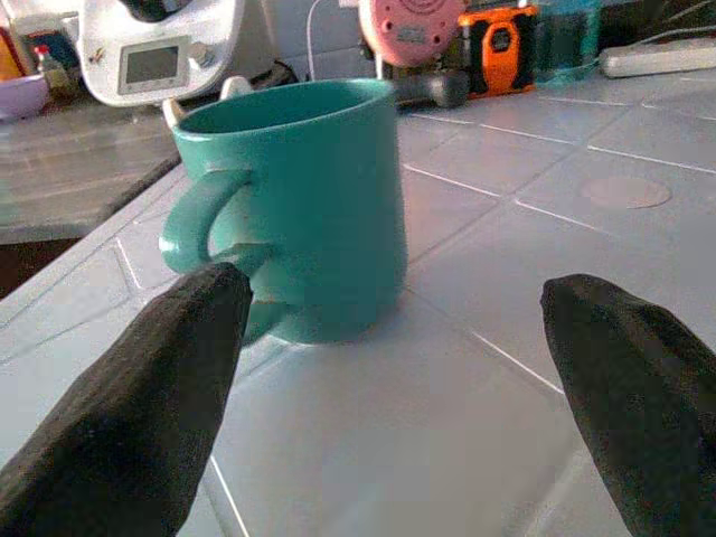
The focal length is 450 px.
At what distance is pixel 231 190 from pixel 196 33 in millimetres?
678

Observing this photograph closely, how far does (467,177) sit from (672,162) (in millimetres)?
131

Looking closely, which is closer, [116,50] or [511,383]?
[511,383]

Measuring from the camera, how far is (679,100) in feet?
1.323

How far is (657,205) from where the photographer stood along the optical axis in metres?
0.254

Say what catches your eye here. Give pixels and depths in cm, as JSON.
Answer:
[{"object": "teal mug", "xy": [301, 207], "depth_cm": 15.0}]

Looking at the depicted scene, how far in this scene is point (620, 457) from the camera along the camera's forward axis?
0.074 m

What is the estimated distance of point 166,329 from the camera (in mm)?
69

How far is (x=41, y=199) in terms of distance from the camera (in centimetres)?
42.8

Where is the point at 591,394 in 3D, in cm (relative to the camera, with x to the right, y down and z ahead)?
(4.2, 2.4, 8.3)

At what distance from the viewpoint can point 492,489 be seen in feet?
0.427

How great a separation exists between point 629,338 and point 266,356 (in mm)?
148

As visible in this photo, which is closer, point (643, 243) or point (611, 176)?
point (643, 243)

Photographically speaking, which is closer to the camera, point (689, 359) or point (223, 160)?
point (689, 359)

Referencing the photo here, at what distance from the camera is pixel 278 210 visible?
0.149 metres

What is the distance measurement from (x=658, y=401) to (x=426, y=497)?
8.5 centimetres

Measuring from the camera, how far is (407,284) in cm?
22.2

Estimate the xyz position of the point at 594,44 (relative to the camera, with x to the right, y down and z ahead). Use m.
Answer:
(0.261, -0.243, 0.506)
